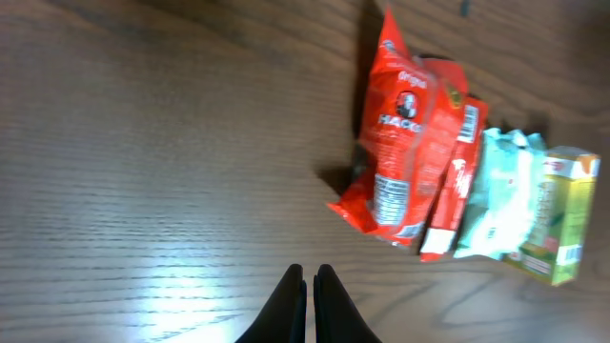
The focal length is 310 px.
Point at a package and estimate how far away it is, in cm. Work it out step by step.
Location: (547, 256)
Edge pixels: (536, 277), (587, 152)
Size in pixels = sqrt((587 - 536)**2 + (277 - 152)**2) = 135 px
Physical size ~ 13.4 cm
Depth = focal length * physical size / size in pixels = 310 * 13.4 / 135 = 30.8 cm
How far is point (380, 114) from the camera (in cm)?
19.4
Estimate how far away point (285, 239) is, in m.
0.231
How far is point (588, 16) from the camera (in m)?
0.333
